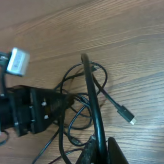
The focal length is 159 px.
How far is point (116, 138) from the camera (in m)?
0.367
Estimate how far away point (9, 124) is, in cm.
23.6
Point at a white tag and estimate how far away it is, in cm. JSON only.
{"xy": [17, 61], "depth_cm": 24.0}
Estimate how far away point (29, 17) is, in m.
0.551
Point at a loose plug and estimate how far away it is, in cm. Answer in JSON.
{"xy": [127, 118], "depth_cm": 36.7}
